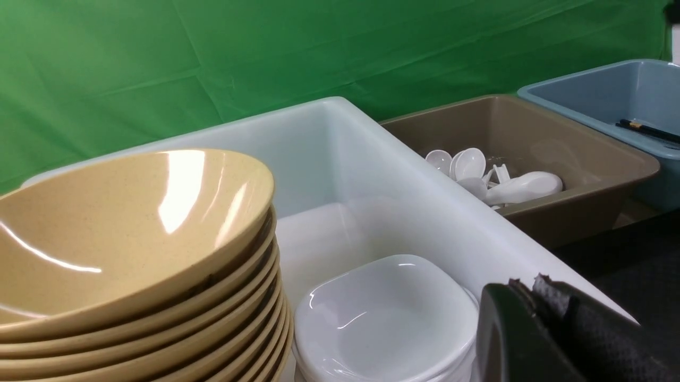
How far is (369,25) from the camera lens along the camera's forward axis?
626 mm

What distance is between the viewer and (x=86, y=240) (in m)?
0.381

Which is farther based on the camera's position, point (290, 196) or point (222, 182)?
point (290, 196)

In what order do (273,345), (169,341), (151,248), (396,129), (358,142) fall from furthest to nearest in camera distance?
(396,129) > (358,142) > (151,248) > (273,345) > (169,341)

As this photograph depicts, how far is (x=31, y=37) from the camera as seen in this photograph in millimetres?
543

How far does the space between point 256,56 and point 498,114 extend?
0.348m

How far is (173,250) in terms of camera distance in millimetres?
378

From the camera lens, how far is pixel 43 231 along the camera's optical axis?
0.370 m

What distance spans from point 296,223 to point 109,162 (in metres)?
0.273

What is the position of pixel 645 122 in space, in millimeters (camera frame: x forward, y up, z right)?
(724, 112, 455)

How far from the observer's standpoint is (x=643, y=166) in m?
0.483

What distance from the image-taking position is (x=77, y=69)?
22.48 inches

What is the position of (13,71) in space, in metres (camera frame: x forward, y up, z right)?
(0.555, 0.145, -0.380)

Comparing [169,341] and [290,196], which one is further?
[290,196]

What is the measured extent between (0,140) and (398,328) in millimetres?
541

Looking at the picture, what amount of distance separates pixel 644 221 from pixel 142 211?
0.526 metres

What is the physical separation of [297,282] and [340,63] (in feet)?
0.986

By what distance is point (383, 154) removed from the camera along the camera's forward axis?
0.466 m

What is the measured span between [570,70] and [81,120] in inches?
26.94

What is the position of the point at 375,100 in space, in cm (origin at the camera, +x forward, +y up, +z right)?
(67.6, 13.7, 4.7)

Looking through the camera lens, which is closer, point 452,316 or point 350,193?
point 452,316

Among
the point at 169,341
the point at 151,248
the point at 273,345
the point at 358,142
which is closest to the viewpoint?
the point at 169,341

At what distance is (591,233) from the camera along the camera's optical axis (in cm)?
52.3
